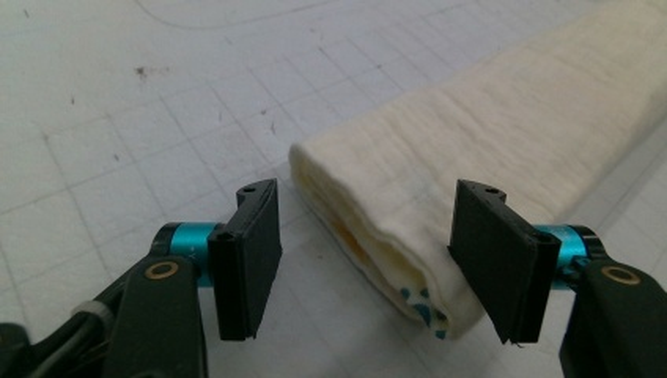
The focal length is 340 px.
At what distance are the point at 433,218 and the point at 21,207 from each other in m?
0.12

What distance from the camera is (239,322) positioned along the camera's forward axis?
69 mm

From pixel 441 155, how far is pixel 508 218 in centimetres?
4.7

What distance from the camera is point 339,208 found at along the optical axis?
11.1 cm

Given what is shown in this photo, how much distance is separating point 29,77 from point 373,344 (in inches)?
6.14

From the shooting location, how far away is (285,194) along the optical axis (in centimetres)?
12.3

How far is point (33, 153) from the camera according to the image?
0.367ft

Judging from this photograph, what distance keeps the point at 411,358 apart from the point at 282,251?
0.05m

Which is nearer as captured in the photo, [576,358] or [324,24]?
[576,358]

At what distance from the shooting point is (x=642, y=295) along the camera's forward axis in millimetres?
58

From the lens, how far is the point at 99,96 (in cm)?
12.9

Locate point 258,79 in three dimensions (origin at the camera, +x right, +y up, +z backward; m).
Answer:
(-0.033, 0.048, -0.151)

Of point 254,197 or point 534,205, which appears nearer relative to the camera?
point 254,197

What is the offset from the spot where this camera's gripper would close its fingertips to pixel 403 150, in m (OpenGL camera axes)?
(0.016, 0.021, -0.010)

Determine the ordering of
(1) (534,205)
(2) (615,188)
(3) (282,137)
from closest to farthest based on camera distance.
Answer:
(1) (534,205) < (3) (282,137) < (2) (615,188)

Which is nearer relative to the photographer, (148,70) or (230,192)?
(230,192)

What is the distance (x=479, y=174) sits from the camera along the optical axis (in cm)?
11.4

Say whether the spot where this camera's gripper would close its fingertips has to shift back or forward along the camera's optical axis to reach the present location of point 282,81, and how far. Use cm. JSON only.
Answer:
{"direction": "forward", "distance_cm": 4.0}

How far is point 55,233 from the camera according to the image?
0.10m

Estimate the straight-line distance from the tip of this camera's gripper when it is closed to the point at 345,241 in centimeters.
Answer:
1.2

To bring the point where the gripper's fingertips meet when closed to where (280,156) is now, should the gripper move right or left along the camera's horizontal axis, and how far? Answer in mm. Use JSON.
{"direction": "left", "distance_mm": 30}

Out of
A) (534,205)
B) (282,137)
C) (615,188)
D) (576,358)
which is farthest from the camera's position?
(615,188)

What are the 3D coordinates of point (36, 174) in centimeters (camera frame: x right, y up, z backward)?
(-9.5, 0.5, -10.8)

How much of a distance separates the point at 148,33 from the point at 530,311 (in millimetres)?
177

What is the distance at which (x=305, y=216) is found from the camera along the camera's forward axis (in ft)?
0.39

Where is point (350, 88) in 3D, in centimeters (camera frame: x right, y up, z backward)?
(0.8, 4.7, -16.0)

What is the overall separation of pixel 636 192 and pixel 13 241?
0.798 feet
